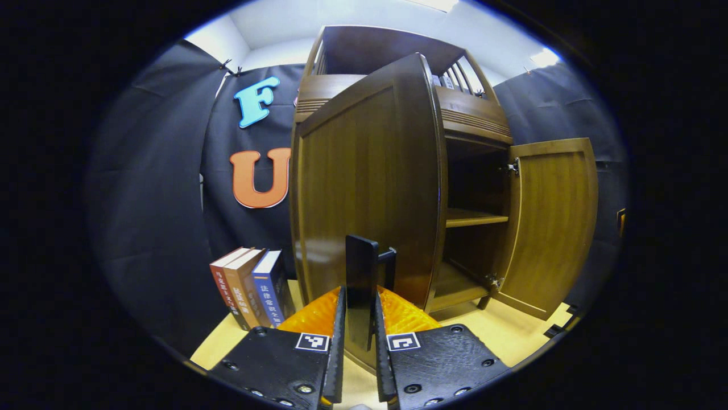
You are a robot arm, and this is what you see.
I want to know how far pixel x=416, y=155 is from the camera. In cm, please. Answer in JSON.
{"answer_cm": 13.4}
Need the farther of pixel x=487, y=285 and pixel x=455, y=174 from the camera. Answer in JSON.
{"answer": "pixel x=455, y=174"}
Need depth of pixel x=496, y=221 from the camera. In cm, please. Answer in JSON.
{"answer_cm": 38.1}
